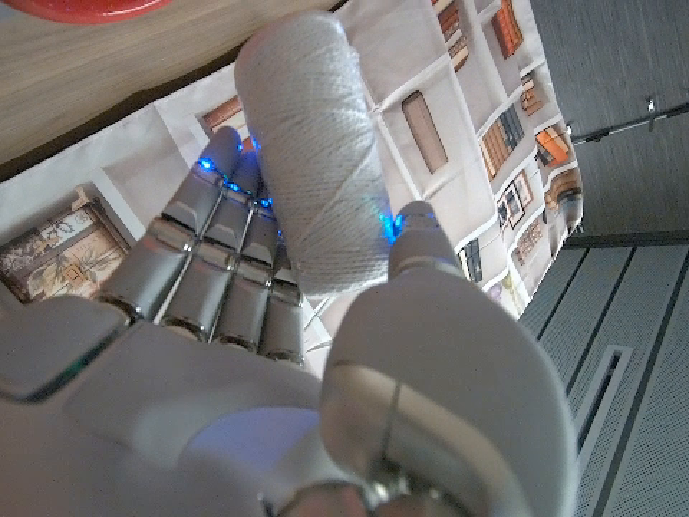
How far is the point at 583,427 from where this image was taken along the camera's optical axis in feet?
4.29

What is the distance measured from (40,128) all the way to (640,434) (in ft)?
5.75

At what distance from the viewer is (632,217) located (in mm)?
1853

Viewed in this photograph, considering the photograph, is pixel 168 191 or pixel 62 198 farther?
pixel 168 191

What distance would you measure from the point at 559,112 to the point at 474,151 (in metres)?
0.43

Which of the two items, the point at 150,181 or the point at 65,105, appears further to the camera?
the point at 150,181

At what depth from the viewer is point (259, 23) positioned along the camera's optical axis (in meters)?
0.45

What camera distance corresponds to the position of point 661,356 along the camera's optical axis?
1424 millimetres

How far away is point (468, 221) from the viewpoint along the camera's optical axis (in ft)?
2.69

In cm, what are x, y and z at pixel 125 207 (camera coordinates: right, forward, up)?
(-29.1, 38.2, 6.3)

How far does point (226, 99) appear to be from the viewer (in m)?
0.46

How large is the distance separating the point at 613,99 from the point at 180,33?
6.256 feet

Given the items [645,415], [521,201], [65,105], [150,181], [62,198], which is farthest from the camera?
[645,415]

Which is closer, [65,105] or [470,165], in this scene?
[65,105]

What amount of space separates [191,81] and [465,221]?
647 mm

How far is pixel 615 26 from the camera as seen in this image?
1.50 meters

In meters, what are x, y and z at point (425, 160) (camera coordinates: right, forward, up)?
(0.169, 0.739, 0.198)

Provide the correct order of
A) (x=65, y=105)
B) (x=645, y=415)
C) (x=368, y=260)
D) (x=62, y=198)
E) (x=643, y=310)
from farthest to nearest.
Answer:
(x=643, y=310) > (x=645, y=415) > (x=62, y=198) > (x=65, y=105) > (x=368, y=260)

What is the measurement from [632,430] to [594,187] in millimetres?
1097

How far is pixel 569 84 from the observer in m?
1.68

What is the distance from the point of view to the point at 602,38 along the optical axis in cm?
153.7

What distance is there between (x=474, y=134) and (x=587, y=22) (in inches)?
47.44

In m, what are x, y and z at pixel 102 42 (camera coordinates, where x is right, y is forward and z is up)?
(-0.219, 0.259, 0.181)
